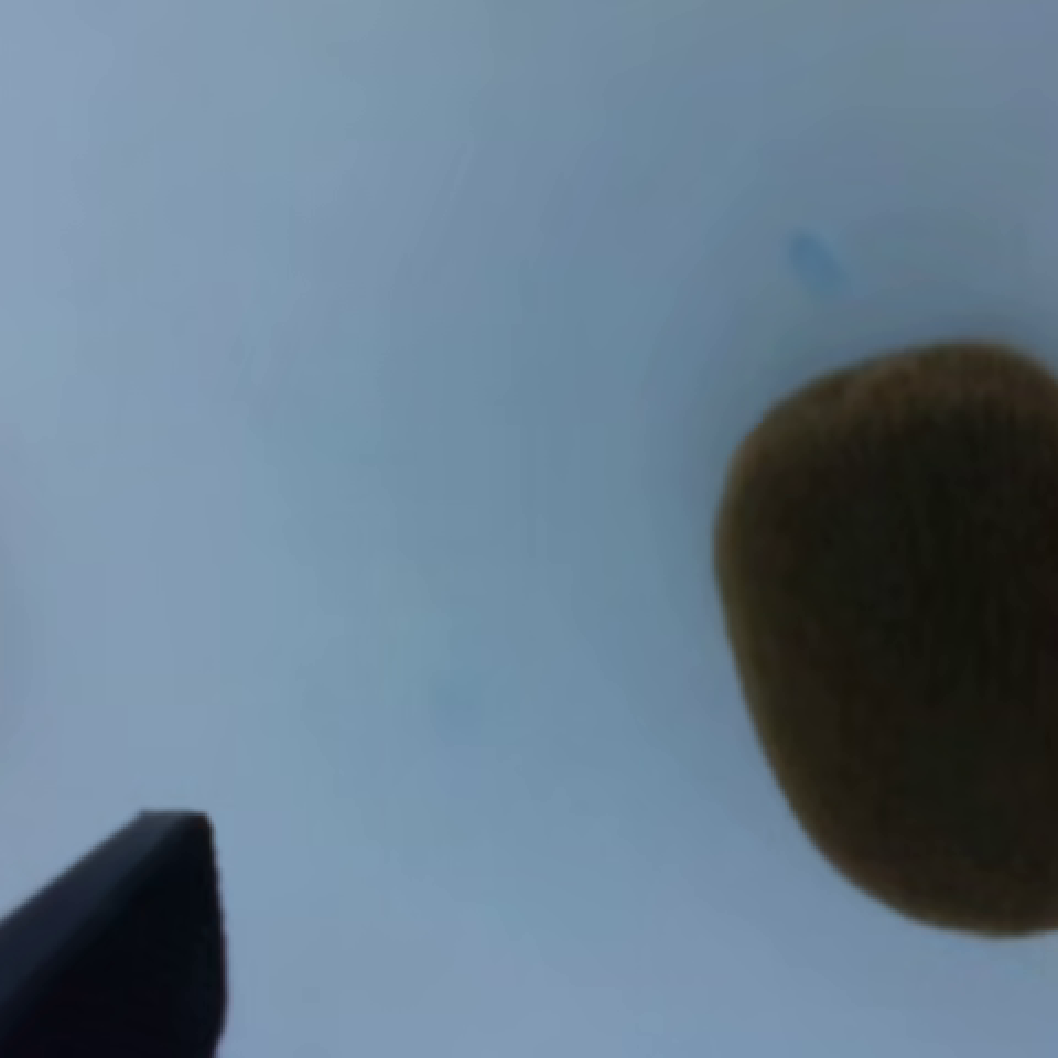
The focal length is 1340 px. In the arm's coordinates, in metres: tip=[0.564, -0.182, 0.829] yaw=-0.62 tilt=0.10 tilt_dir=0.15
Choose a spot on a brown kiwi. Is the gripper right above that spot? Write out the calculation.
Brown kiwi: at (953, 629)
Going straight down, the gripper lands at: (582, 531)
Offset right in the image ≈ 0.054 m
Offset up in the image ≈ -0.010 m
Image right, in the arm's axes = (cos(yaw), sin(yaw)) = (cos(-0.62), sin(-0.62)) = (0.814, -0.581)
Image up, in the arm's axes = (-sin(yaw), cos(yaw)) = (0.581, 0.814)
Move = offset right * image right + offset up * image up = 0.054 * (0.814, -0.581) + (-0.010) * (0.581, 0.814) = (0.038, -0.040) m
Target = tip + move = (0.564, -0.182) + (0.038, -0.040) = (0.602, -0.222) m
Distance to move = sqrt(0.038^2 + (-0.040)^2) = 0.055 m
Lined up (within 0.02 m)? 0.055 >= 0.02, so no
